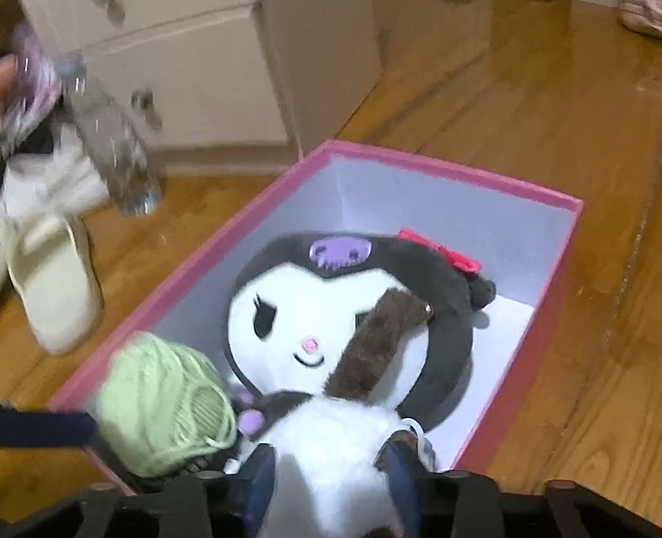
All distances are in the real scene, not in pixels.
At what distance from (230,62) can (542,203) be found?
0.330 m

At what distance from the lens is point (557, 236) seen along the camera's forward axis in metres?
0.292

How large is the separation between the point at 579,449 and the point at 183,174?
0.560m

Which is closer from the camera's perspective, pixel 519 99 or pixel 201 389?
pixel 201 389

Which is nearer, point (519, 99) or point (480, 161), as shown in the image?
point (480, 161)

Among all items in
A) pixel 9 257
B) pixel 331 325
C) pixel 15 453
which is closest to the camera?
pixel 331 325

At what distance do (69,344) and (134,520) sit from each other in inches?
16.13

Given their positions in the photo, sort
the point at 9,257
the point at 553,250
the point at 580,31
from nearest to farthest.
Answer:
the point at 553,250 < the point at 9,257 < the point at 580,31

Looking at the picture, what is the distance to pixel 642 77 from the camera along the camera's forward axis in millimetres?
646

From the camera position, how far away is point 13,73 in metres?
0.571

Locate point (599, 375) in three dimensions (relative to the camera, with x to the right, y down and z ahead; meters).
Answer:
(0.188, 0.068, 0.296)

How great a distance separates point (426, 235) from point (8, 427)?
0.308 m

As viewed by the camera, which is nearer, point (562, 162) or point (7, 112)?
point (562, 162)

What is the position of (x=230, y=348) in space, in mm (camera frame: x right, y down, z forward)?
(-56, 44, 265)

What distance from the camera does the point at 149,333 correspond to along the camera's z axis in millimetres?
255

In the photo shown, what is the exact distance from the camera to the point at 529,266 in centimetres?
32.3

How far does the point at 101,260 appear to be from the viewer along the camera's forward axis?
20.62 inches

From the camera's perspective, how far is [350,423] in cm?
17.5

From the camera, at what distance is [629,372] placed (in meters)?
0.292

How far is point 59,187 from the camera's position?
0.579 meters

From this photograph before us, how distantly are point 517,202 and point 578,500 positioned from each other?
0.250 m

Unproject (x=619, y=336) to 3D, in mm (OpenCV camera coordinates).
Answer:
(216, 43, 315)

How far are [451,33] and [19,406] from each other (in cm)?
95.2
